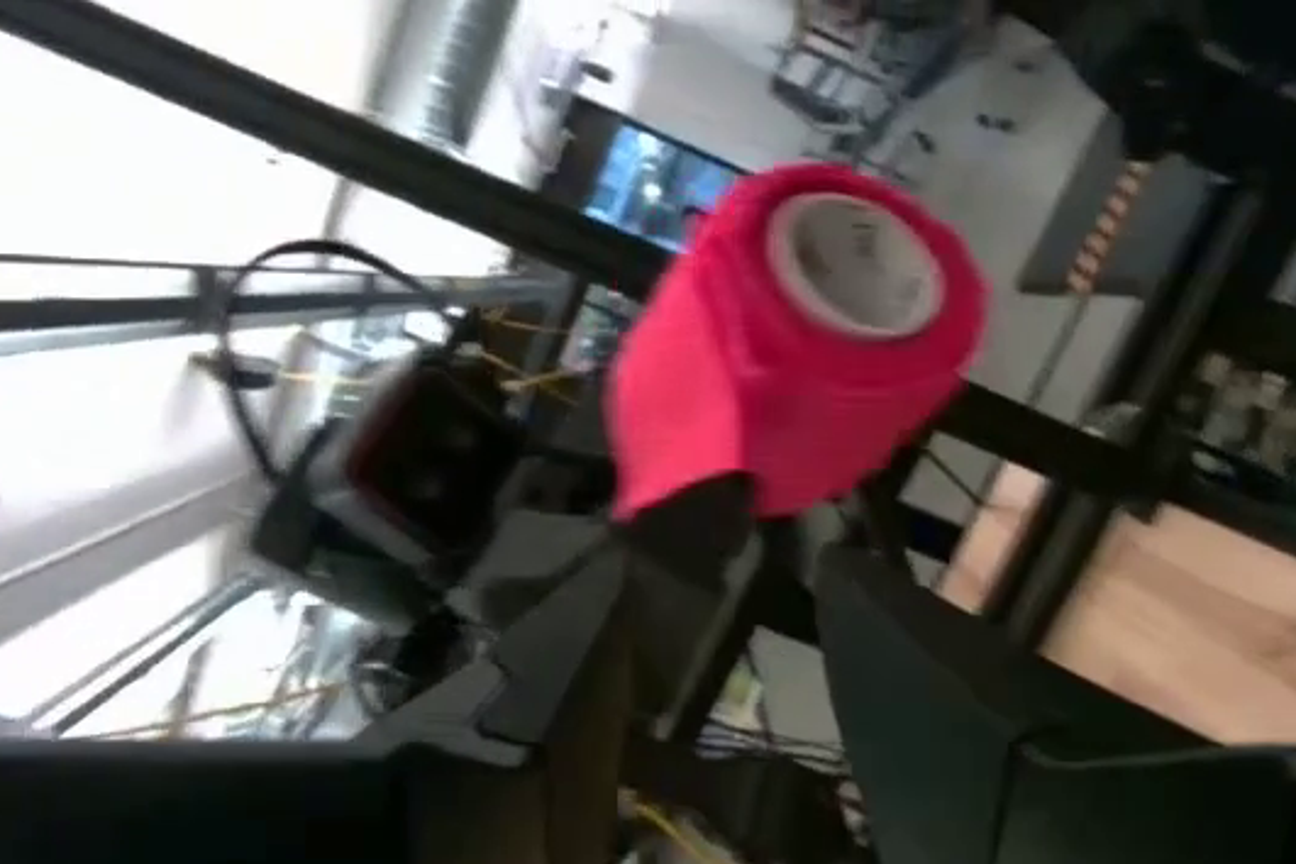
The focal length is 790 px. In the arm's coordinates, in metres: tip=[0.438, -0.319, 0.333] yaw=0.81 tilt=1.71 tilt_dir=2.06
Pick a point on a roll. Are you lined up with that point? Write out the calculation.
Roll: at (816, 306)
Where the gripper would land, going straight down: right of the picture
Error right in the picture ≈ 0.043 m (as if seen from straight overhead; perspective puts the point's pixel left of the landing spot)
Error up in the picture ≈ 0.010 m
Picture right, in the arm's axes = (cos(yaw), sin(yaw)) = (cos(0.81), sin(0.81)) = (0.689, 0.724)
Picture up, in the arm's axes = (-sin(yaw), cos(yaw)) = (-0.724, 0.689)
Move = error right × picture right + error up × picture up = 0.043 × (0.689, 0.724) + 0.010 × (-0.724, 0.689) = (0.022, 0.038) m
Goal = tip + move = (0.438, -0.319) + (0.022, 0.038) = (0.460, -0.281) m
Distance to move = √(0.022² + 0.038²) = 0.044 m
Lined up (within 0.02 m)? 0.044 ≥ 0.02, so no
